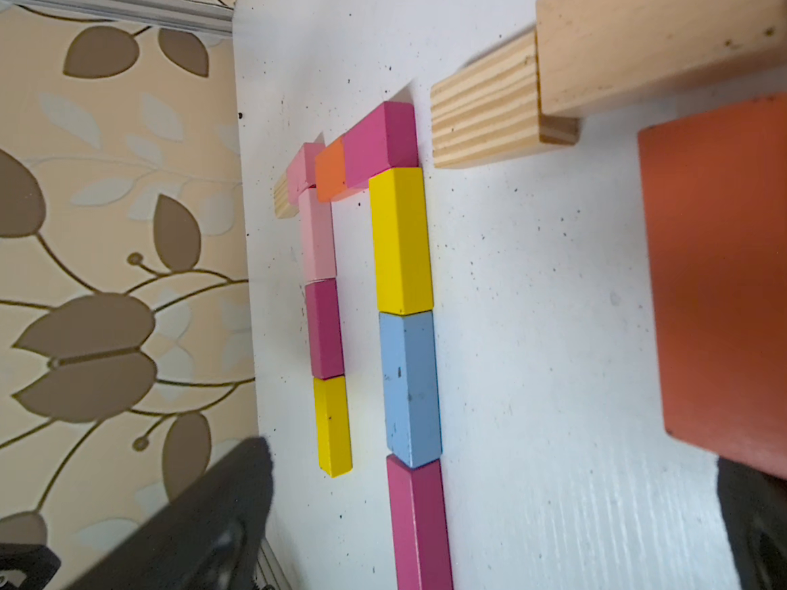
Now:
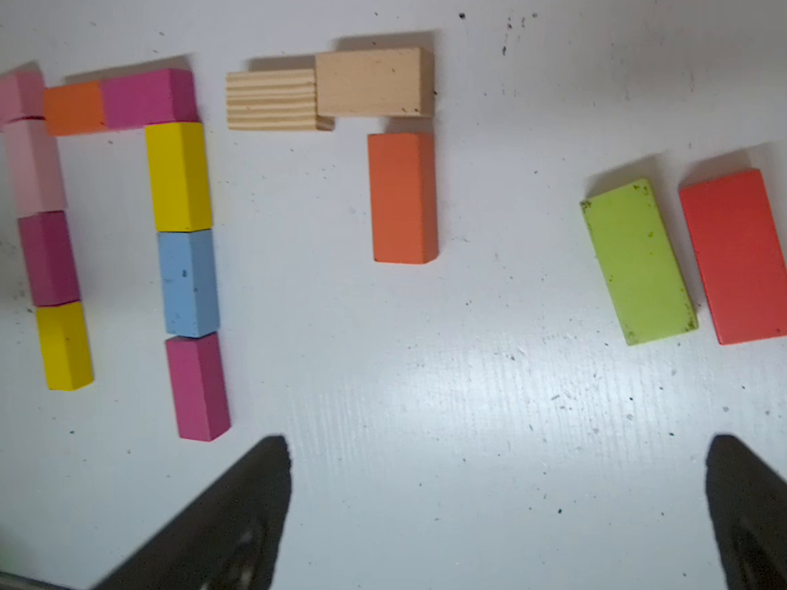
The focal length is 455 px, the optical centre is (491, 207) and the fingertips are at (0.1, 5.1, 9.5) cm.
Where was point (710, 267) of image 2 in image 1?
out of view
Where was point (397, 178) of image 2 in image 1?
[715, 225]
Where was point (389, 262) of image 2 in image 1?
[697, 446]
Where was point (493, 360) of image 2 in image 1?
out of view
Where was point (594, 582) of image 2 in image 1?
out of view
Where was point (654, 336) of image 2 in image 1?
out of view
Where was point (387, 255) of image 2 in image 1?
[692, 429]
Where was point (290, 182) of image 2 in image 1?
[516, 243]
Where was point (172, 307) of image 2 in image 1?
[390, 414]
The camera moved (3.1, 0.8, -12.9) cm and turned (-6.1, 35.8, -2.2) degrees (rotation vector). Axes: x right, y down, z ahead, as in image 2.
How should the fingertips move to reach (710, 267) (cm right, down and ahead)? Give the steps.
Same point in image 1: out of view, so can't triangulate
Depth ≈ 18.1 cm
Right of the camera ≈ 8.7 cm
Down from the camera ≈ 2.2 cm
From the fingertips = (right, down, depth) - fingertips = (8.7, 2.2, 18.1) - (0.1, 5.1, 9.5) = (8.6, -2.9, 8.6) cm
Between the fingers? no
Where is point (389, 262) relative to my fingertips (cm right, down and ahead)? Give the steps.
Same point in image 1: (697, 446)
Lens distortion: small
With the camera's turn undone = (697, 446) rotated by (6.1, -35.8, 2.2) degrees = (389, 375)
Shift in y = 375 - 262 = 113 px
Pixels from centre = 375 - 207 = 168 px
Depth = (focal length * move down - pixels from centre * move ahead) / shift = (455 * 0.8 - 168 * (-12.9)) / 113 = (364 - (-2167.2)) / 113 = 2531.2 / 113 = 22.4 cm
Right of the camera ≈ -5.0 cm
Down from the camera ≈ 2.5 cm
From the fingertips = (right, down, depth) - fingertips = (-5.0, 2.5, 22.4) - (0.1, 5.1, 9.5) = (-5.1, -2.6, 12.9) cm
Between the fingers? no
